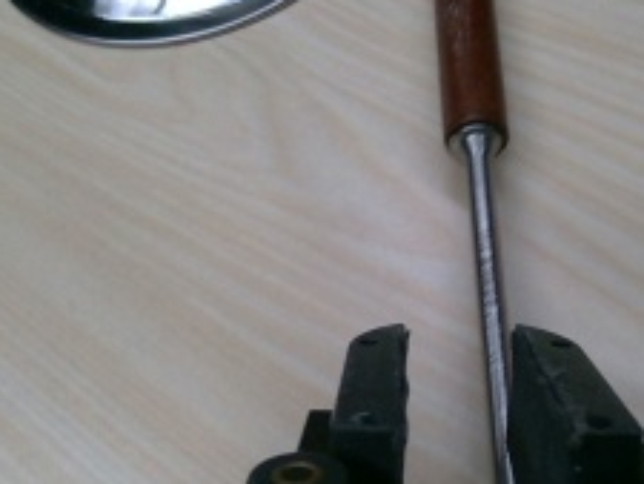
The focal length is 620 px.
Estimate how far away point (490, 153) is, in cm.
16.5
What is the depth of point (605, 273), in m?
0.159
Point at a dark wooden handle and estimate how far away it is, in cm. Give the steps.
Location: (470, 75)
Edges: (442, 66), (499, 62)
Size in the image = √((499 − 442)² + (66 − 62)²) = 57 px
Physical size ≈ 1.6 cm
Distance from the camera = focal length × physical size ÷ size in the image = 620 × 1.6 ÷ 57 = 17.4 cm
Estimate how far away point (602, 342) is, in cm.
15.2
